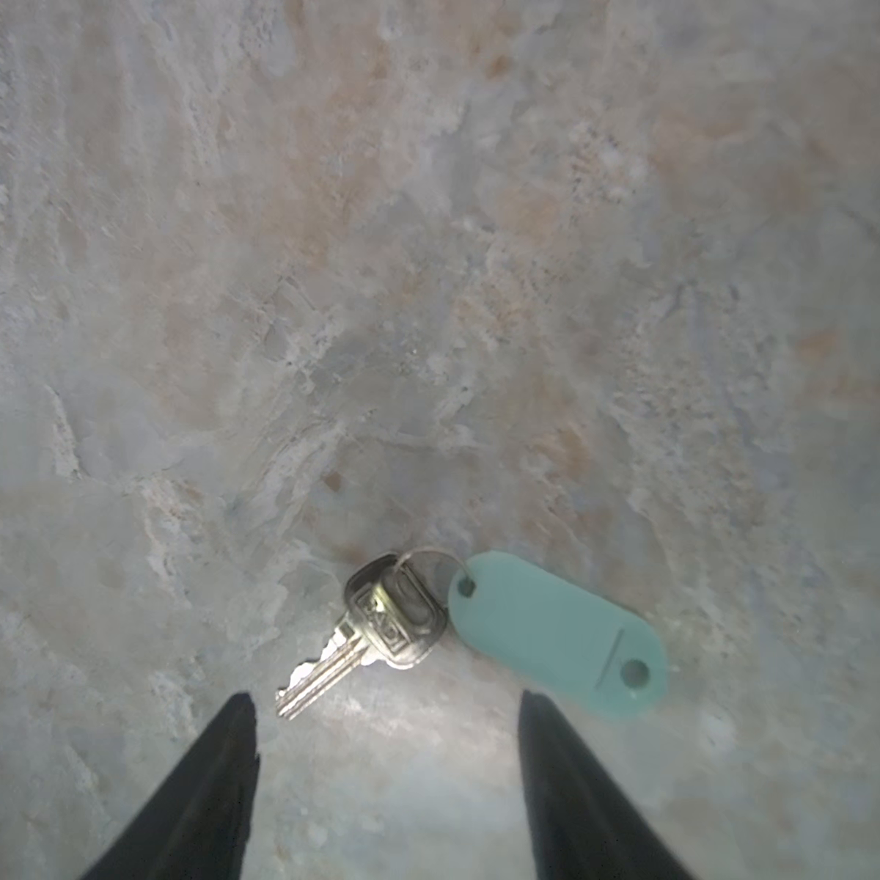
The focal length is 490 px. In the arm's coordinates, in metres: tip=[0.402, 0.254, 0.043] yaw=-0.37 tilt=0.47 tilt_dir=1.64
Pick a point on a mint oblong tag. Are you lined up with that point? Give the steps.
Mint oblong tag: at (559, 636)
Going straight down, the gripper lands at: (422, 651)
Error right in the image ~ 0.033 m
Error up in the image ~ 0.007 m
Image right, in the arm's axes = (cos(yaw), sin(yaw)) = (cos(-0.37), sin(-0.37)) = (0.932, -0.362)
Image up, in the arm's axes = (-sin(yaw), cos(yaw)) = (0.362, 0.932)
Move = error right * image right + error up * image up = 0.033 * (0.932, -0.362) + 0.007 * (0.362, 0.932) = (0.033, -0.005) m
Target = tip + move = (0.402, 0.254) + (0.033, -0.005) = (0.435, 0.249) m
Distance to move = sqrt(0.033**2 + (-0.005)**2) = 0.033 m
Lined up (within 0.02 m)? 0.033 >= 0.02, so no
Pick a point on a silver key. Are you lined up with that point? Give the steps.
Silver key: at (361, 636)
Going straight down, the gripper lands at: (422, 651)
Error right in the image ~ -0.016 m
Error up in the image ~ 0.002 m
Image right, in the arm's axes = (cos(yaw), sin(yaw)) = (cos(-0.37), sin(-0.37)) = (0.932, -0.362)
Image up, in the arm's axes = (-sin(yaw), cos(yaw)) = (0.362, 0.932)
Move = error right * image right + error up * image up = -0.016 * (0.932, -0.362) + 0.002 * (0.362, 0.932) = (-0.014, 0.008) m
Target = tip + move = (0.402, 0.254) + (-0.014, 0.008) = (0.388, 0.262) m
Distance to move = sqrt((-0.014)**2 + 0.008**2) = 0.016 m
Lined up (within 0.02 m)? 0.016 < 0.02, so yes
